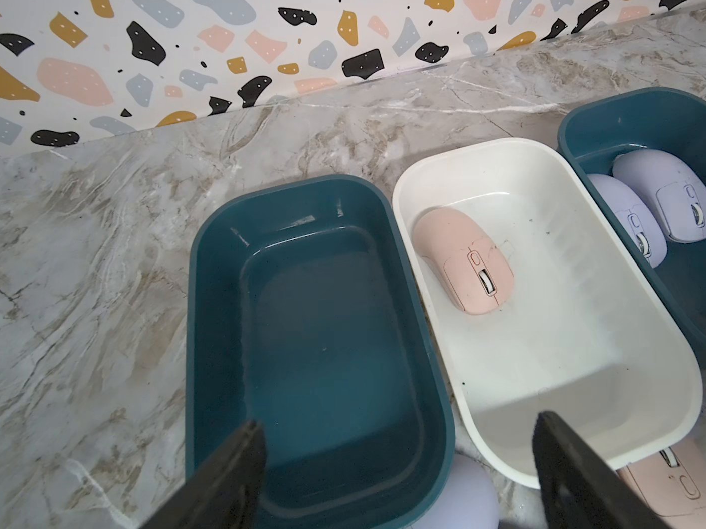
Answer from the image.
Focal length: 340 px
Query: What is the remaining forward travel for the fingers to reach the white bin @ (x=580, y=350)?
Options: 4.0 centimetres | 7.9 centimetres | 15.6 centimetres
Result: 15.6 centimetres
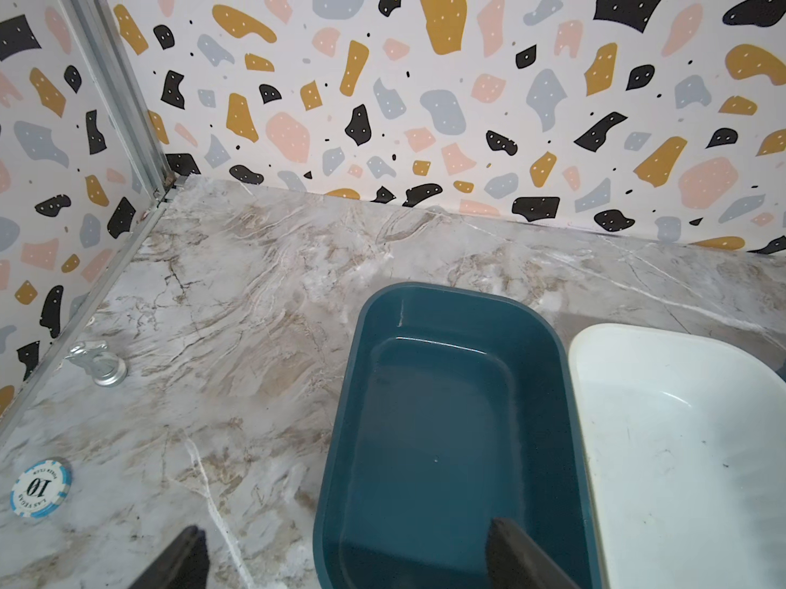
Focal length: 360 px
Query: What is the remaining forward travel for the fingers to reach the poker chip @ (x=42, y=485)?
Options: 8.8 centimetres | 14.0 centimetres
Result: 14.0 centimetres
